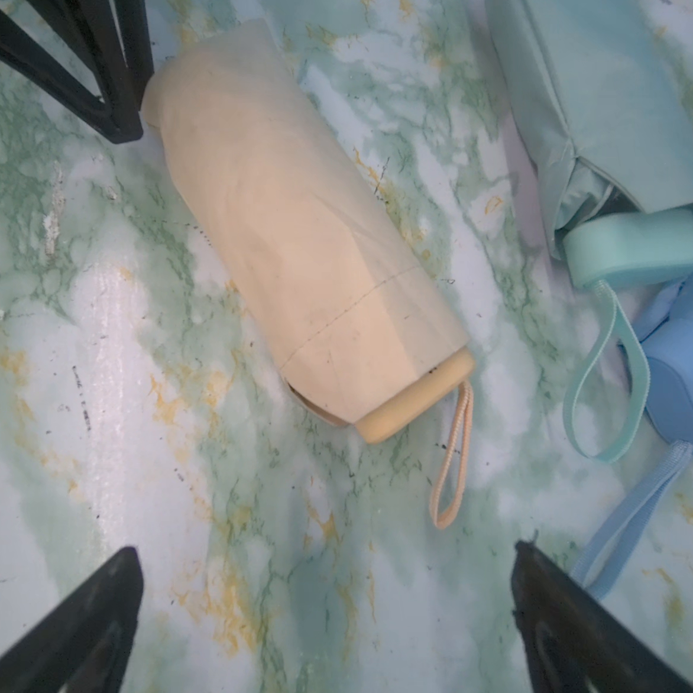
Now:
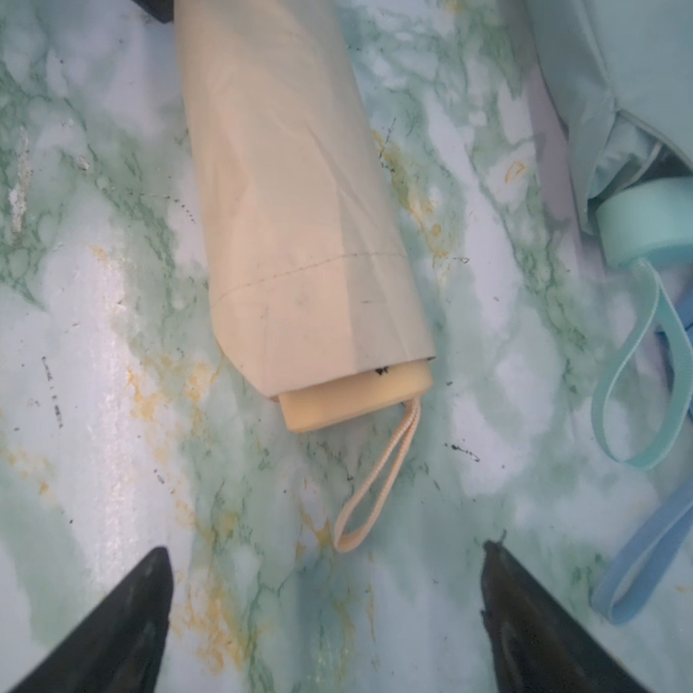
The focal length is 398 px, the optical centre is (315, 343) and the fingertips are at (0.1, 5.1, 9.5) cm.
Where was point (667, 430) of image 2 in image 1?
[628, 429]
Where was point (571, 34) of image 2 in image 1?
[537, 92]
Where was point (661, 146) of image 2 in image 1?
[612, 188]
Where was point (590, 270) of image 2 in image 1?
[560, 290]
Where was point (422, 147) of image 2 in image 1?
[412, 183]
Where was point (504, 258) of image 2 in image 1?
[485, 279]
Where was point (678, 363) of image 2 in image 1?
[635, 370]
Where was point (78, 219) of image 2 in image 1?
[106, 242]
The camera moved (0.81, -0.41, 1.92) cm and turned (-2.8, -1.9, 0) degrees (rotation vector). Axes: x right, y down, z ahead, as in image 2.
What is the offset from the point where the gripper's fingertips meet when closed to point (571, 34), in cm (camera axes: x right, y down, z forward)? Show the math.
In image 1: (537, 92)
Lens distortion: small
With the camera's turn undone = (537, 92) rotated by (2.8, 1.9, 0) degrees = (562, 59)
Disparity in y = 59 − 34 = 25 px
Pixels from centre = 59 − 343 = -284 px
Depth = (focal length × move down − pixels from centre × move ahead) ÷ disparity = (398 × (-0.41) − (-284) × 1.92) ÷ 25 = (-163.18 − (-545.28)) ÷ 25 = 382.1 ÷ 25 = 15.3 cm
Right of the camera ≈ 9.8 cm
Down from the camera ≈ -11.1 cm
From the fingertips = (right, down, depth) − fingertips = (9.8, -11.1, 15.3) − (0.1, 5.1, 9.5) = (9.7, -16.2, 5.8) cm
Is that point where the fingertips would close? no
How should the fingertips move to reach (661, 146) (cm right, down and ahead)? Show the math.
In image 1: (612, 188)
Lens distortion: small, but non-square pixels can throw off triangulation
Estimated depth ≈ 13.5 cm
Right of the camera ≈ 11.7 cm
Down from the camera ≈ -6.2 cm
From the fingertips = (right, down, depth) − fingertips = (11.7, -6.2, 13.5) − (0.1, 5.1, 9.5) = (11.6, -11.3, 4.0) cm
Is that point where the fingertips would close? no
